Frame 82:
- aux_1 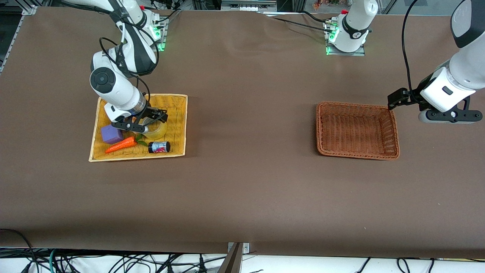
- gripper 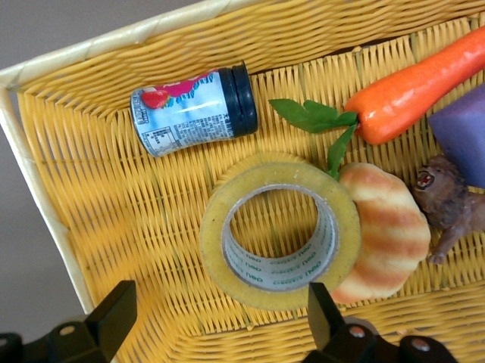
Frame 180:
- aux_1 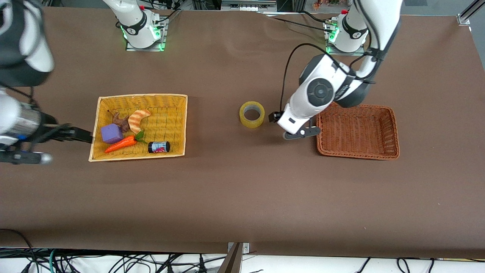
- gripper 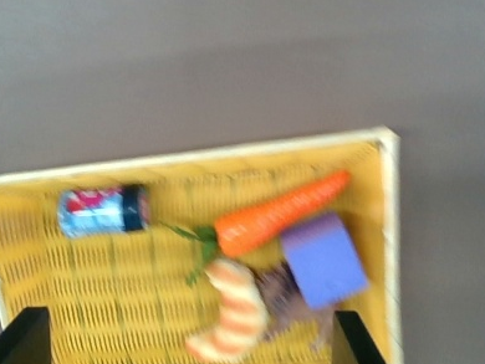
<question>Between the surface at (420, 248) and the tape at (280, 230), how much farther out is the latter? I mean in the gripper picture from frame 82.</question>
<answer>With the surface at (420, 248) set to zero depth, the tape at (280, 230) sits at 1.5 inches.</answer>
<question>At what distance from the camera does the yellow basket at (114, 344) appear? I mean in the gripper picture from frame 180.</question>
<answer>The distance between the lens and the yellow basket at (114, 344) is 21.6 inches.</answer>
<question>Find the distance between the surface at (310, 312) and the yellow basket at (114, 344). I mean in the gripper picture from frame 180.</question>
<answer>The distance of the surface at (310, 312) from the yellow basket at (114, 344) is about 8.8 inches.</answer>
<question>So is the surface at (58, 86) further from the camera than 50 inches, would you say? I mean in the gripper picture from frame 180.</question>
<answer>nope</answer>
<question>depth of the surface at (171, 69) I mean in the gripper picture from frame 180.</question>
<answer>In camera coordinates, the surface at (171, 69) has a depth of 18.4 inches.</answer>
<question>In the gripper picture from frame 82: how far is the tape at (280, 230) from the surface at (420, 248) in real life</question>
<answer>Going straight from the surface at (420, 248) to the tape at (280, 230) covers 4.2 inches.</answer>
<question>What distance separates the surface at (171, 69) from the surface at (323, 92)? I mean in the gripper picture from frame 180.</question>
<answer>The direct distance between the surface at (171, 69) and the surface at (323, 92) works out to 6.0 inches.</answer>
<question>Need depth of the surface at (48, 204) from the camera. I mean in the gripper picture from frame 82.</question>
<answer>The depth of the surface at (48, 204) is 7.6 inches.</answer>
